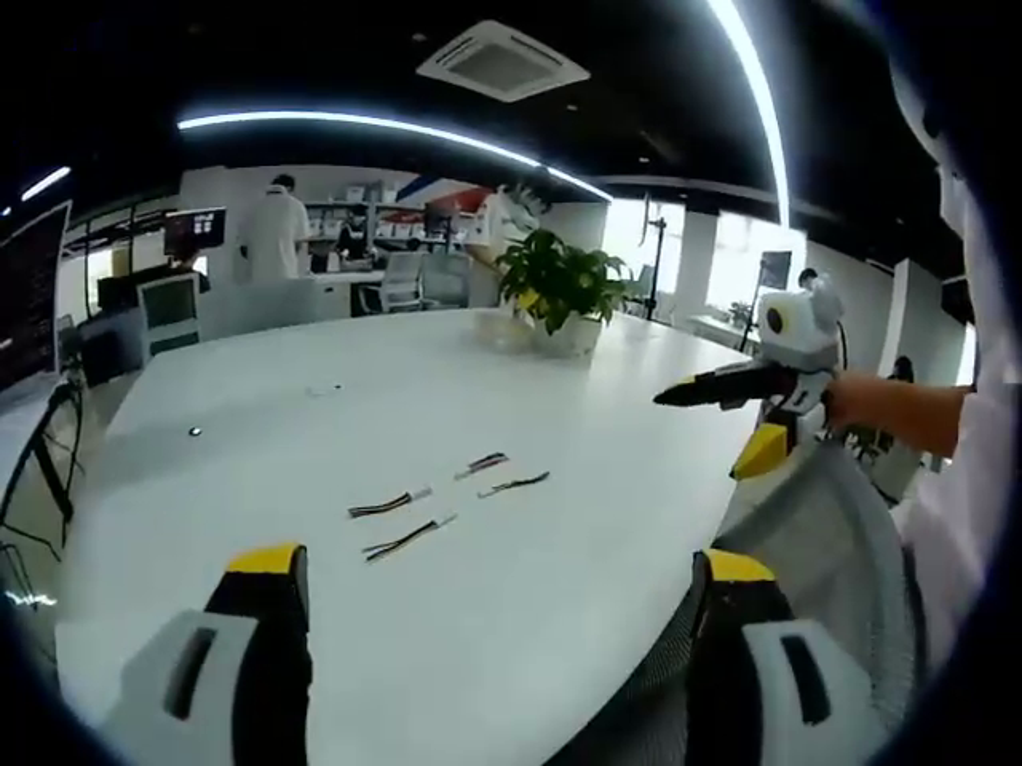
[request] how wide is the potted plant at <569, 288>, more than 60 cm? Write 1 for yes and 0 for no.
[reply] 0
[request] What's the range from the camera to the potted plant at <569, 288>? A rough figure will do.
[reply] Its depth is about 79 cm.
